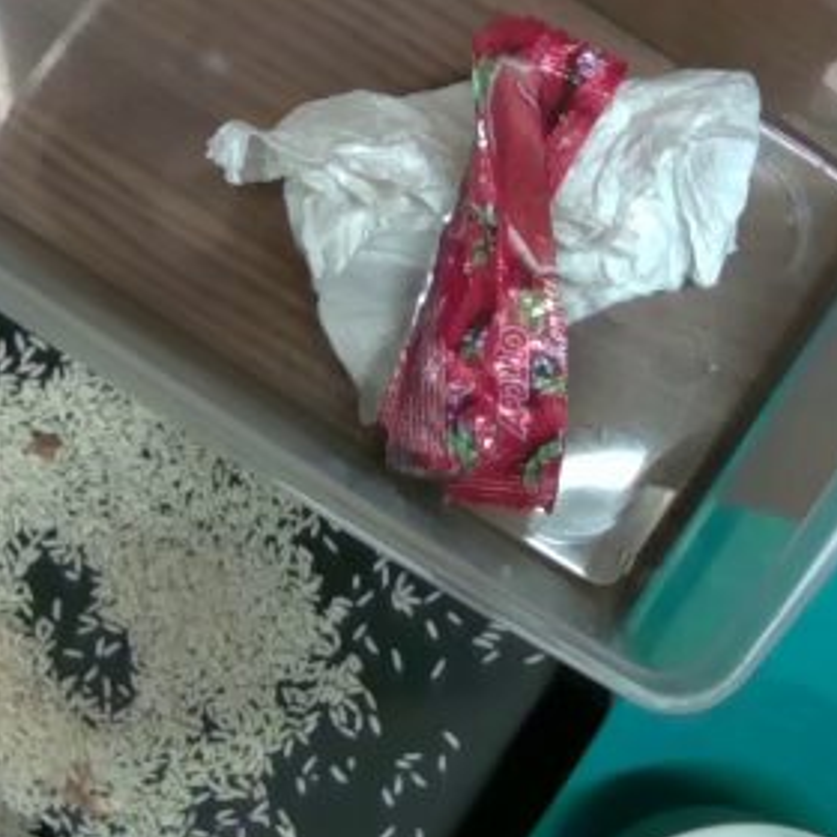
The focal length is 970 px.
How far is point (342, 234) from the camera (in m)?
0.27
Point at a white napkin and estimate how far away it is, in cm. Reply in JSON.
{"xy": [369, 153], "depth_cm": 26.0}
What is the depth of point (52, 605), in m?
0.32
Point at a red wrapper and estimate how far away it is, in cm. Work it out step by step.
Position in the image: (473, 408)
Edge pixels: (460, 500), (537, 22)
Apparent size = √((537 − 460)² + (500 − 22)²) = 484 px
True size ≈ 13.3 cm
Distance = focal length × true size / apparent size = 970 × 13.3 / 484 = 26.7 cm
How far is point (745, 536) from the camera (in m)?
0.26
